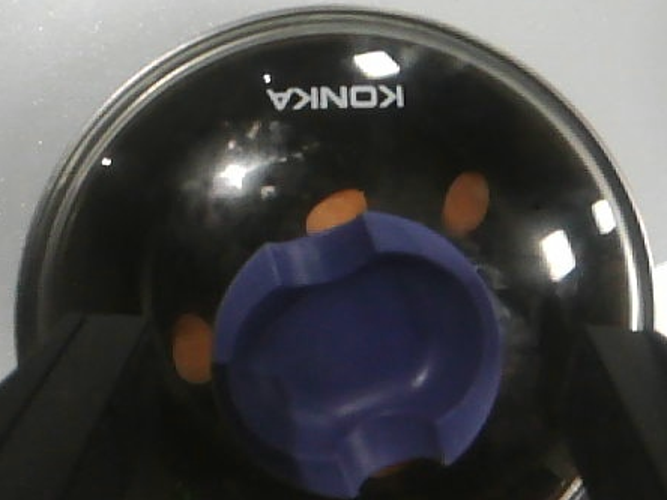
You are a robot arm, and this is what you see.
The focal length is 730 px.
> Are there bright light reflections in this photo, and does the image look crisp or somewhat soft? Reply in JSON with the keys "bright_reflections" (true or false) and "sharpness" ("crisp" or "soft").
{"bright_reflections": true, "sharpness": "soft"}
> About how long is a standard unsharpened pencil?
A standard unsharpened pencil is about 19 centimetres (7.5 inches) long.
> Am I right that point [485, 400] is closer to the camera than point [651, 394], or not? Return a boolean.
false
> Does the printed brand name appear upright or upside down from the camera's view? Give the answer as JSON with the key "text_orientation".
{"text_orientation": "upside down"}
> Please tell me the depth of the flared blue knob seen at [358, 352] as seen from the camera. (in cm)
15.7 centimetres
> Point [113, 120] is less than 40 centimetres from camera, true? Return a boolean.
true
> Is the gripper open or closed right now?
It is open.
